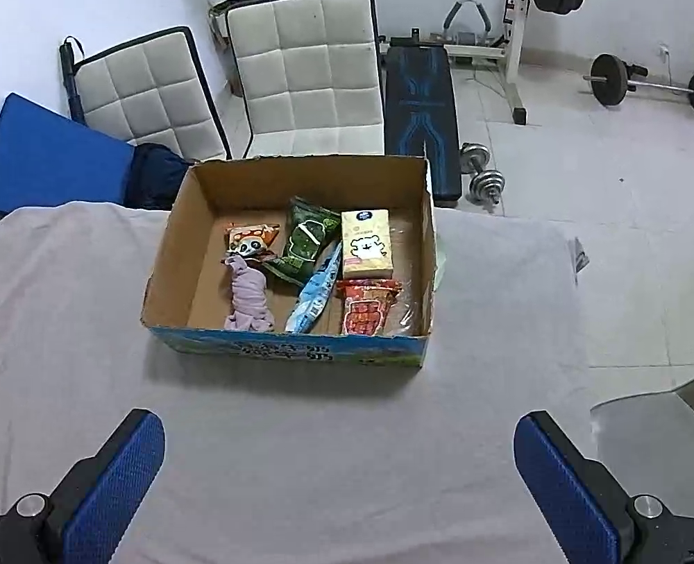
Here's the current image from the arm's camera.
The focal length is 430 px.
- Which one is deeper in the image, the surface at [677, 285] or the surface at [196, 60]?
- the surface at [677, 285]
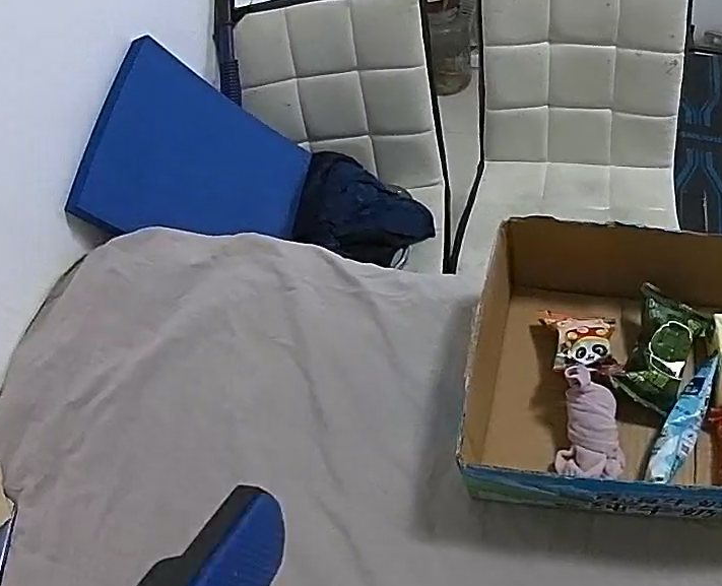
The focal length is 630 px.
- Which one is deeper in the image, the surface at [581, 251] or the surface at [506, 67]?
- the surface at [506, 67]
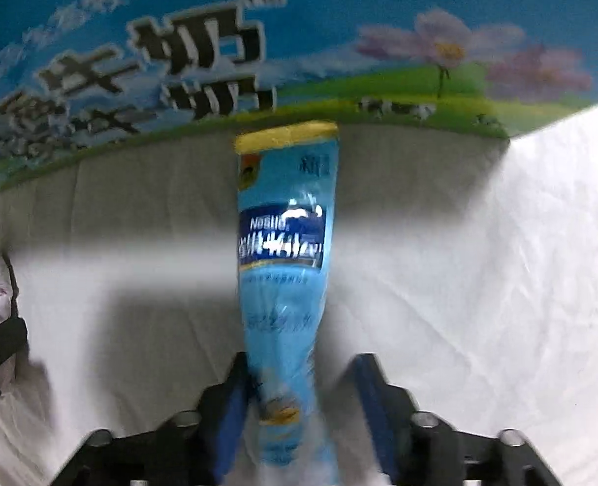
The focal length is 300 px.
- Which one is deeper in the image, the surface at [135, 159] or the surface at [277, 312]?
- the surface at [135, 159]
